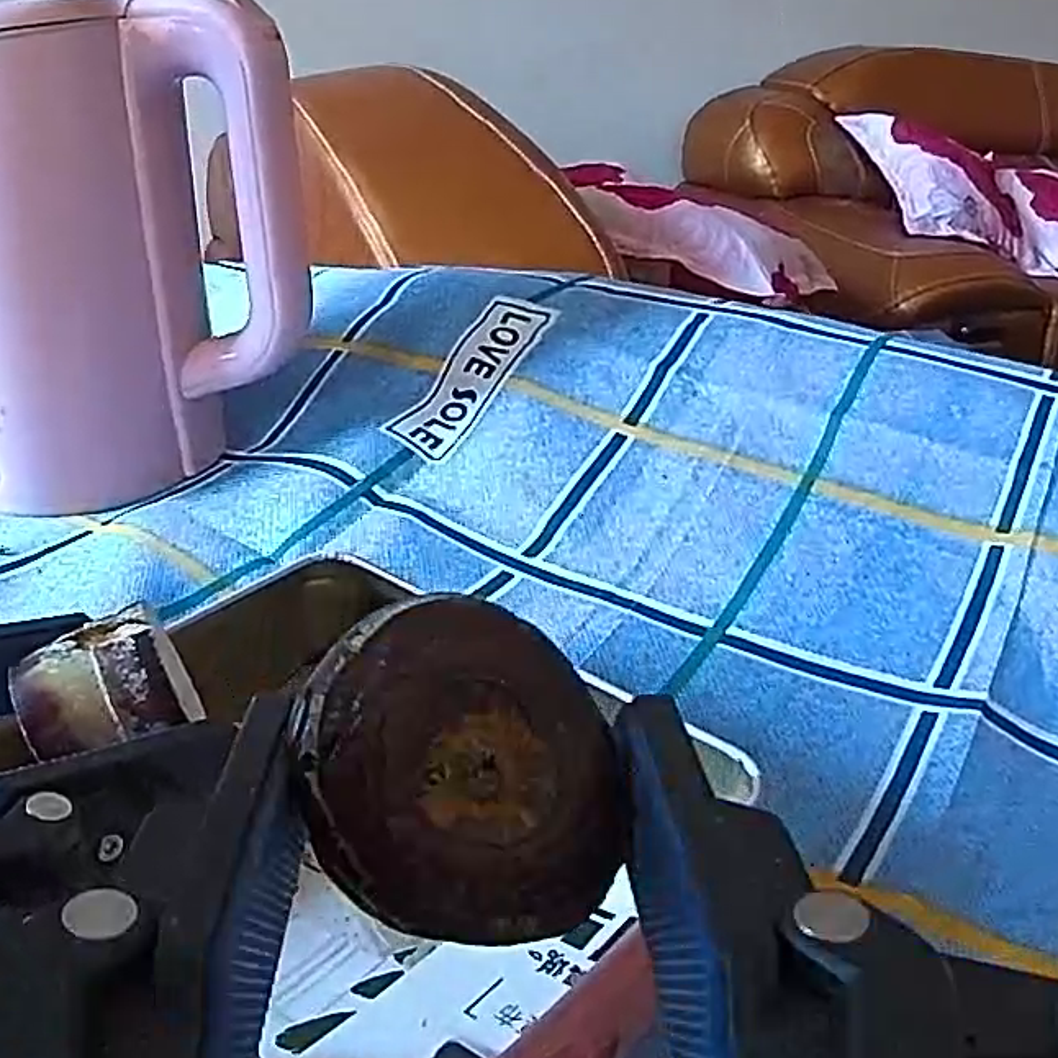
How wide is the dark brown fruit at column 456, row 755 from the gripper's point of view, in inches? 1.3 inches.
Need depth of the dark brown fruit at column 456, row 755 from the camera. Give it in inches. 4.1 inches.
